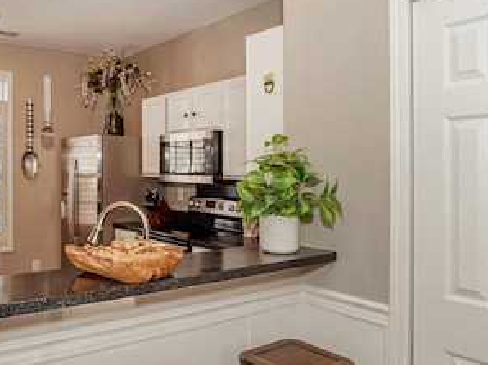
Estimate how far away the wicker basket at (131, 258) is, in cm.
165.1
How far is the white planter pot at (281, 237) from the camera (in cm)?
212.5
